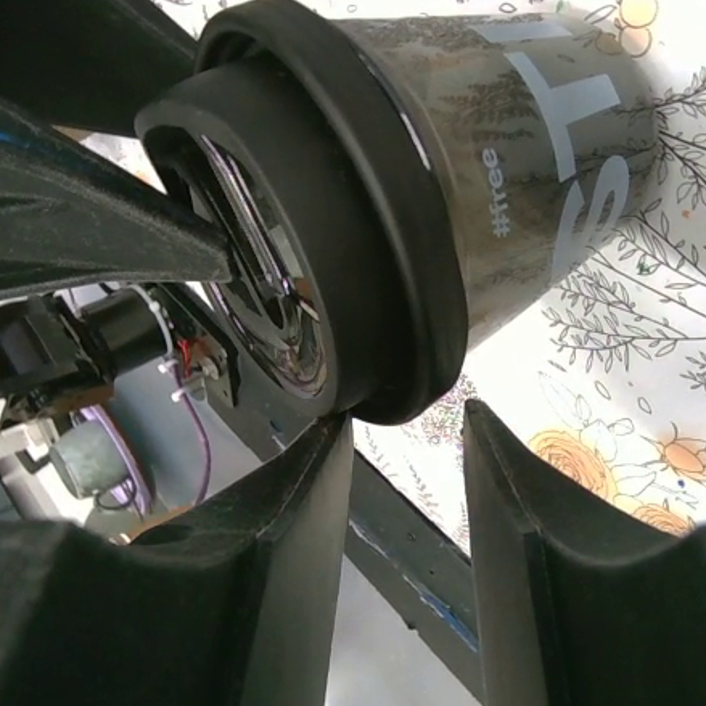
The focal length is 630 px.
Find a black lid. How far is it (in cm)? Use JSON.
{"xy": [290, 105], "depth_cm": 10.0}
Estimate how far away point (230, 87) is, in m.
0.102
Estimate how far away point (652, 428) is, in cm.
20.8
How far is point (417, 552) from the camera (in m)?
0.383
